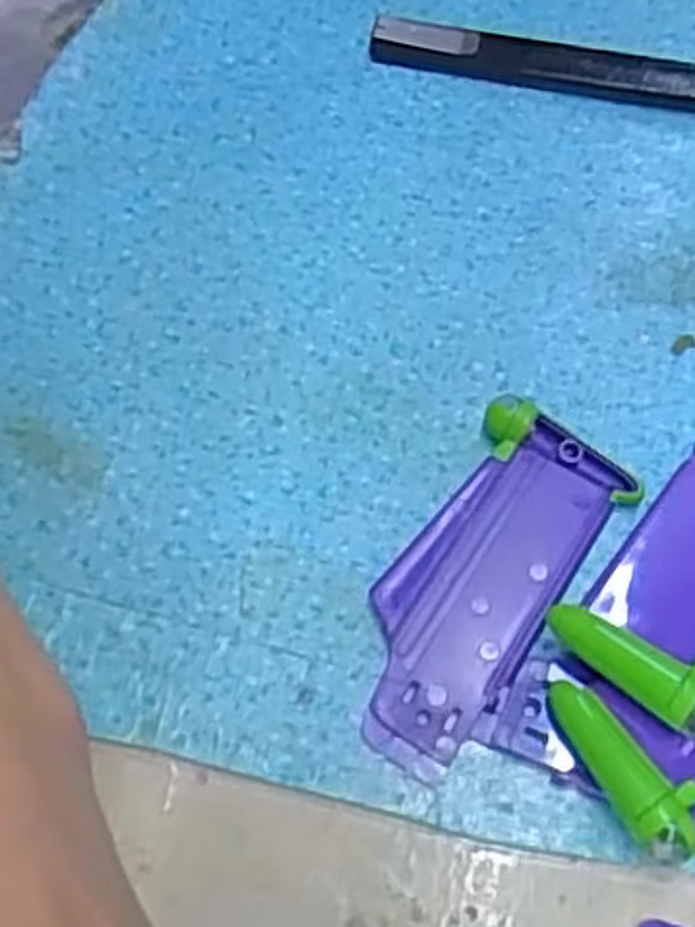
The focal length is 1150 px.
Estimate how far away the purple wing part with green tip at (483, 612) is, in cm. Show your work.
Edges: (579, 437), (371, 749)
Actual size ≈ 9.0 cm
Size in pixels = sqrt((579 - 371)^2 + (749 - 437)^2) = 375 px
Depth = focal length * actual size / size in pixels = 1150 * 9.0 / 375 = 27.6 cm
